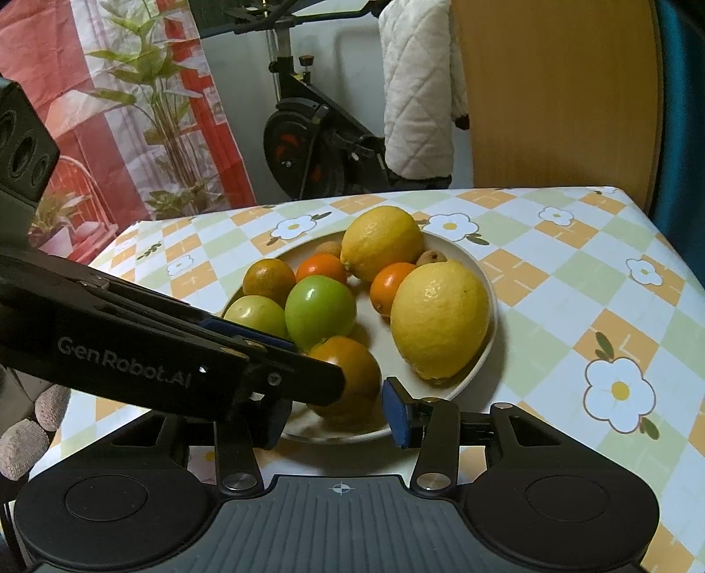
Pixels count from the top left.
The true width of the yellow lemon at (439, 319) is 5.8cm.
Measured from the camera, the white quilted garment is 52.7cm away.
